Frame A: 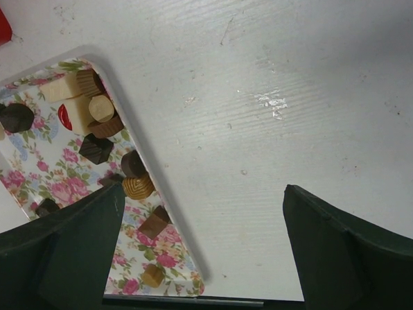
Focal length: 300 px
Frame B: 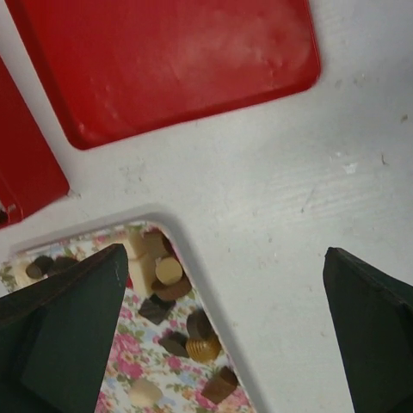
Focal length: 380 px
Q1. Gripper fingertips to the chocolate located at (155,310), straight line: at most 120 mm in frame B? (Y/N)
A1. N

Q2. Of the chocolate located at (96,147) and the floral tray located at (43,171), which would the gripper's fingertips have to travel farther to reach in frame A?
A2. floral tray

